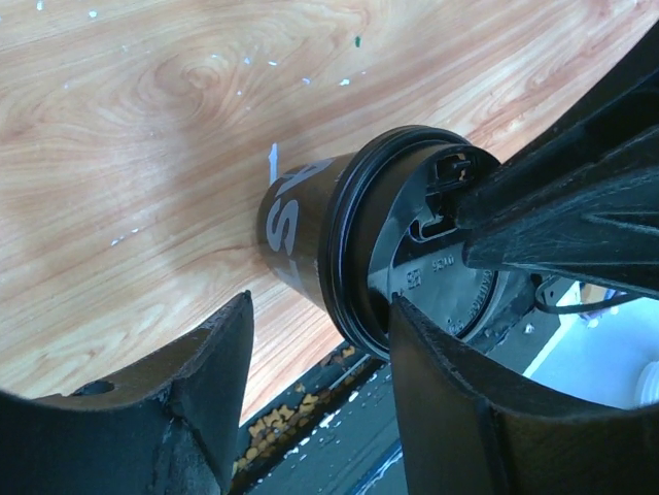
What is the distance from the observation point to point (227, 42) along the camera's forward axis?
0.21 m

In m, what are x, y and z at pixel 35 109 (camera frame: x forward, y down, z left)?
(0.168, -0.053, 0.113)

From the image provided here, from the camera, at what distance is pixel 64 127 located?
174 mm

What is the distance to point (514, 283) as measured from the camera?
14.83 inches

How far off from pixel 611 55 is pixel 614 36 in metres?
0.02

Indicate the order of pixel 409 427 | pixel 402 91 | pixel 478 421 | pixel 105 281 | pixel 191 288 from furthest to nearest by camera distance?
pixel 402 91, pixel 191 288, pixel 105 281, pixel 409 427, pixel 478 421

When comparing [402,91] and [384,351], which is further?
[402,91]

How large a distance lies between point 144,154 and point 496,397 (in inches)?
6.92

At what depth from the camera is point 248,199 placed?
0.741ft

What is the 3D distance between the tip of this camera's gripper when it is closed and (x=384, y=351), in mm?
31

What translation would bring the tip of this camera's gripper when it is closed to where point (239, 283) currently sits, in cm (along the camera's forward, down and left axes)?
(7.8, -0.1, 4.3)

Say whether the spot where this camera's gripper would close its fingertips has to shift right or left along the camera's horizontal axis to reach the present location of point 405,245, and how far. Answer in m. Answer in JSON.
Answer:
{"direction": "right", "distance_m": 0.029}

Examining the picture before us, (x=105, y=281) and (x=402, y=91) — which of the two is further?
(x=402, y=91)

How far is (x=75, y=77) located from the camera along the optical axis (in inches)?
6.89

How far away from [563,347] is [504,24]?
1.004ft

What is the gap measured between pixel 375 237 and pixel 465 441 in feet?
0.27

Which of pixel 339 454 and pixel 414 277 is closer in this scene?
pixel 414 277

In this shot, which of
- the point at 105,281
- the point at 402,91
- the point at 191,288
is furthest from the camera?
the point at 402,91

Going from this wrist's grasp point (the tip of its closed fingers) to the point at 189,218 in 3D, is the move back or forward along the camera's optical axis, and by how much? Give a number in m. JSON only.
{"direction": "forward", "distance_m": 0.060}

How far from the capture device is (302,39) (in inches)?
9.20

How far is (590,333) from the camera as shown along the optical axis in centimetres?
47.8

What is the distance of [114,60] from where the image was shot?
0.18 meters

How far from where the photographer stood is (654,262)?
0.14 meters

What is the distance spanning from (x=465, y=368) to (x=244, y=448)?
213 millimetres

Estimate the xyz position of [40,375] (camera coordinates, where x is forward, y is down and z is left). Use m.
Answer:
(0.179, 0.053, 0.118)

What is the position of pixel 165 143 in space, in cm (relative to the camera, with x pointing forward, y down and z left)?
(19.8, -4.6, 7.4)
